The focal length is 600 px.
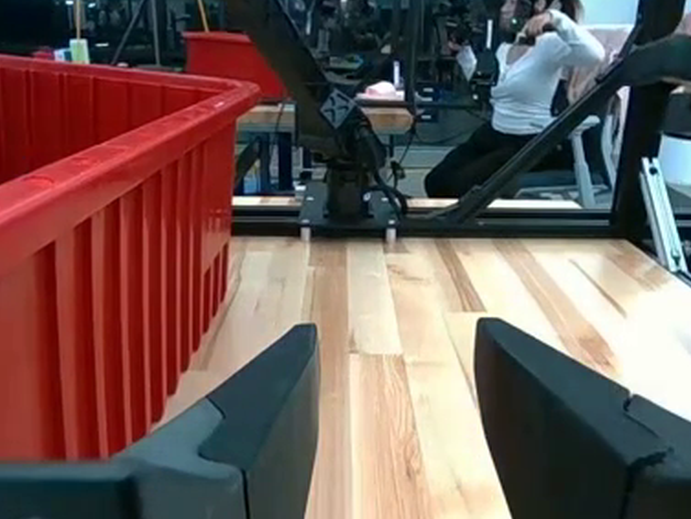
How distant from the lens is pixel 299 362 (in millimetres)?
86

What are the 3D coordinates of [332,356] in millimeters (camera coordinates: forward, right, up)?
(502, -11, -82)

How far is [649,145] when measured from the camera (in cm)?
73.5

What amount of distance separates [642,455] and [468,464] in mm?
339

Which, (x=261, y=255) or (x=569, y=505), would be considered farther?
(x=261, y=255)

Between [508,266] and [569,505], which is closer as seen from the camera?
[569,505]

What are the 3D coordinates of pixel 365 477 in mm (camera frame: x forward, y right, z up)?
(365, 12, -133)

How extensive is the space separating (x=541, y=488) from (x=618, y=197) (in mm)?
778

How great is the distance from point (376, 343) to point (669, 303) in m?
0.322

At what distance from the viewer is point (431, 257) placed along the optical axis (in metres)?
0.725

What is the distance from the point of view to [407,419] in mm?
423

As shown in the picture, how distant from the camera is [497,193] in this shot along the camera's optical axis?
2.590 ft

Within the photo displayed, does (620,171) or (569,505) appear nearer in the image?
(569,505)

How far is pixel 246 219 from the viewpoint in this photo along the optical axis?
0.802m

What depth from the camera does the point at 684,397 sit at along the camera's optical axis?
449 millimetres

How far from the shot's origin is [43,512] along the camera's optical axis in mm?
35

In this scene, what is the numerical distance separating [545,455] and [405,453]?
1.063 feet

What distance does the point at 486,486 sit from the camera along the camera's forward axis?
0.358 m

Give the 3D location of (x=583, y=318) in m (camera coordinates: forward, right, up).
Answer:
(0.577, 0.232, -0.057)

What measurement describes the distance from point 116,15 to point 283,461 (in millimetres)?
4525

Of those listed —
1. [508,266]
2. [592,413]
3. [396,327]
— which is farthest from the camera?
[508,266]

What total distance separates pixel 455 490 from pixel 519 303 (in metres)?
0.291

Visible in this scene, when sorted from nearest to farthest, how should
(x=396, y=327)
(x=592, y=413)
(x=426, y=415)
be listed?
(x=592, y=413)
(x=426, y=415)
(x=396, y=327)
